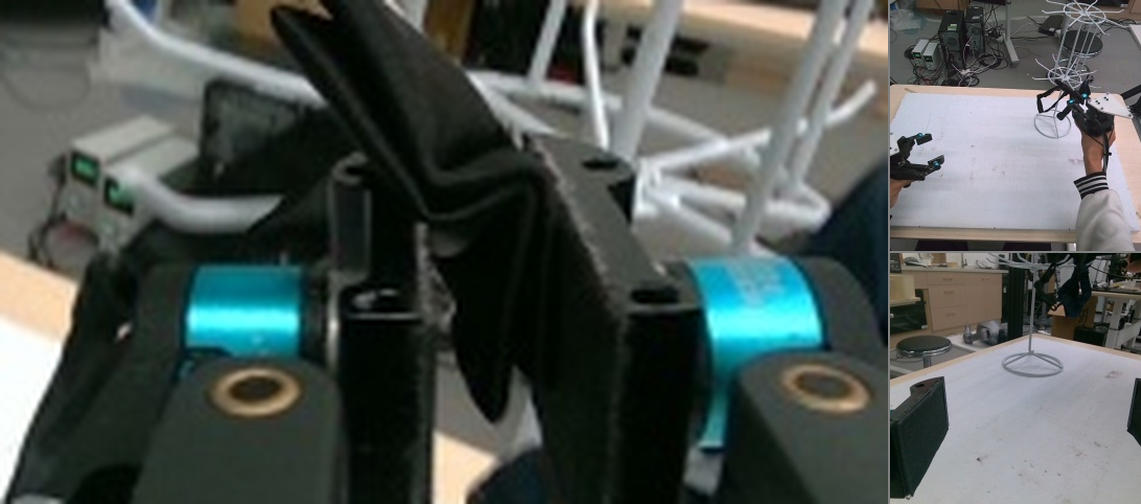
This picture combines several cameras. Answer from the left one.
Q: Where along the depth axis is the folded cloth at <430, 130>, counting from the camera, in millimetres?
A: Looks like 106 mm.
Q: checking depth order, point <92, 111> or point <757, 7> nearer the camera?
A: I'd say point <757, 7>.
Q: Depth estimate for point <453, 101>, please. (Unit: millimetres)
A: 111 mm or so.
Q: Estimate how far from the lens point <576, 416> is. (Unit: millimetres)
A: About 90 mm.
Q: What's the 3D distance point <576, 416> to the folded cloth at <430, 130>, in millimetres?
A: ~33 mm
Q: Point <101, 74> closer than point <225, 97>?
A: no
Q: Depth reading at point <776, 486>, in millimetres?
A: Close to 63 mm.
